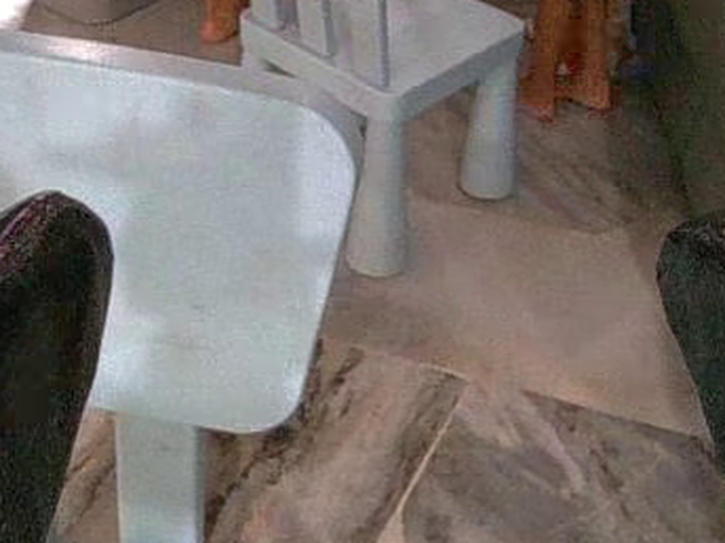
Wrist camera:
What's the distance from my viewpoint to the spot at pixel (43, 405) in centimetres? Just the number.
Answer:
8.2
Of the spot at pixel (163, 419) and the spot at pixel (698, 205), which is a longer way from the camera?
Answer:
spot at pixel (698, 205)
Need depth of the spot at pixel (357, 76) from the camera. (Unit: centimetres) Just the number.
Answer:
99.2
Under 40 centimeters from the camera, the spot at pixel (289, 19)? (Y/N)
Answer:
N
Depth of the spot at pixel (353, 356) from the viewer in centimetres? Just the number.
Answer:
106.5
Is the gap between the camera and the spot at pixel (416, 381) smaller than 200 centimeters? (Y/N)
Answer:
Y
